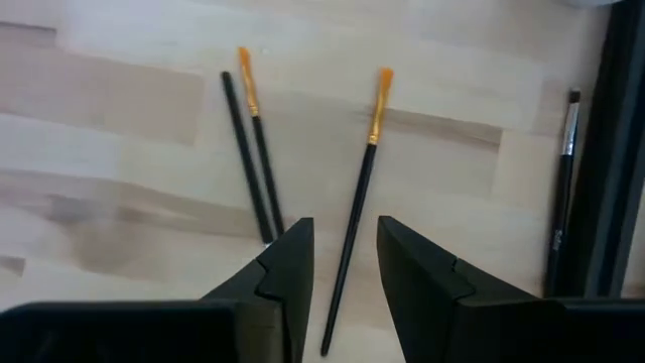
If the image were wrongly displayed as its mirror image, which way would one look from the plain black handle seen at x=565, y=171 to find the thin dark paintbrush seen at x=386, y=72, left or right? right
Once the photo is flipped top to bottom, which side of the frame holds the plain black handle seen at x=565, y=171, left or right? right
